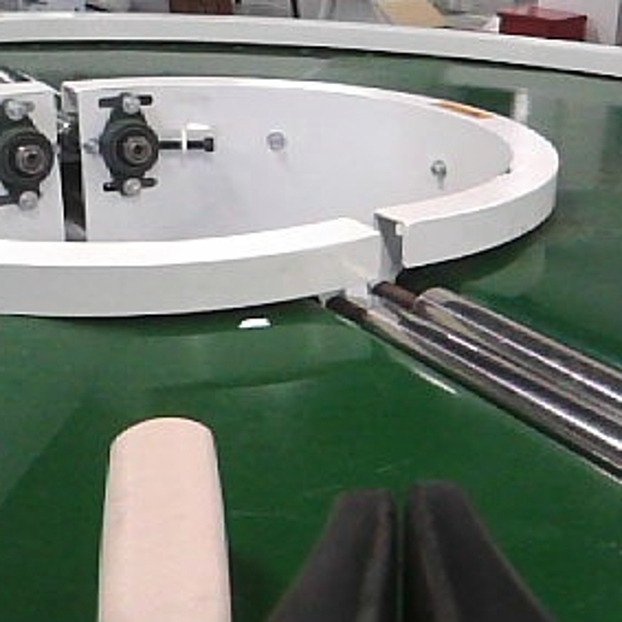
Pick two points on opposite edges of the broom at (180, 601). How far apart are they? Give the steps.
Real span ≈ 4.0 cm
Edge pixels: (97, 601), (229, 601)
Span in the image = 229 - 97 = 132 px
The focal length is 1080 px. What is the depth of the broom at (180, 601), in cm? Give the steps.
Depth = focal length × real span / span in the image = 1080 × 4.0 / 132 = 32.7 cm
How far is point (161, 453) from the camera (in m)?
0.392
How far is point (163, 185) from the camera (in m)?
1.181
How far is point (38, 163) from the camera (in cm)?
107.3
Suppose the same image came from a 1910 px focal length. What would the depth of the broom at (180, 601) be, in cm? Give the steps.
Depth = focal length × real span / span in the image = 1910 × 4.0 / 132 = 57.9 cm
